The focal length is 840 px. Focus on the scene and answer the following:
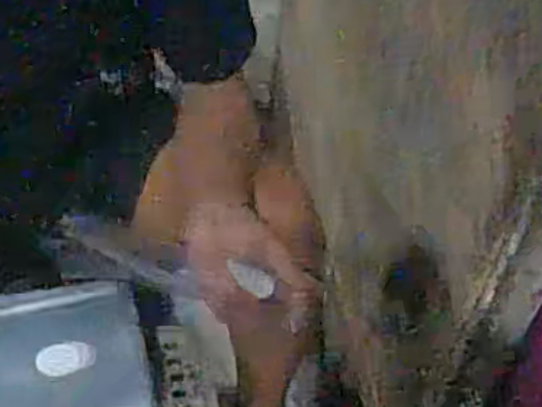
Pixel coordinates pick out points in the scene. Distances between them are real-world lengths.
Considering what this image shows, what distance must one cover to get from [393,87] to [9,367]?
1.587ft

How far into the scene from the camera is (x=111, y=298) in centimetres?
84.0

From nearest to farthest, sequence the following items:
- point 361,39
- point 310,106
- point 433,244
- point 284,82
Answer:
1. point 433,244
2. point 361,39
3. point 310,106
4. point 284,82

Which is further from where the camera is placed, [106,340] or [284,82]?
[284,82]

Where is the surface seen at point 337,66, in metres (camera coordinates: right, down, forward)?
(0.088, -0.181, 1.117)

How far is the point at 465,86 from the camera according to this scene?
2.361ft

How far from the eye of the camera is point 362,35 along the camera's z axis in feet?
3.287

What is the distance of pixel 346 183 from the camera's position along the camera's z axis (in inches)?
42.57

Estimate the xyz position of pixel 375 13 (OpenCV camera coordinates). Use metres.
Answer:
(0.117, -0.214, 0.958)

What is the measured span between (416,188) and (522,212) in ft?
0.642

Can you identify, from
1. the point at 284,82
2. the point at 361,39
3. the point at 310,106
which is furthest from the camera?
the point at 284,82

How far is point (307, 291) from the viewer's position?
41.37 inches

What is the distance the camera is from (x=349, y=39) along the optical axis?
105.0 cm

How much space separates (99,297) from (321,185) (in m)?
0.449

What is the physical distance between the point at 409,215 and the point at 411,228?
0.047 ft

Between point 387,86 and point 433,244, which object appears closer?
point 433,244

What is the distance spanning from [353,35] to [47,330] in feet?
1.675

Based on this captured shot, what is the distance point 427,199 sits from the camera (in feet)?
2.610

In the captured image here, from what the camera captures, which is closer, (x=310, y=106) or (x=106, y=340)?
(x=106, y=340)

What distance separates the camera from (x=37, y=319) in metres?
0.818

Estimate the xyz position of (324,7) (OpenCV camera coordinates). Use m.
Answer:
(0.074, -0.271, 1.175)

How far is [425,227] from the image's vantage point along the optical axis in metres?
0.809

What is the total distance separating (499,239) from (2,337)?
473 mm
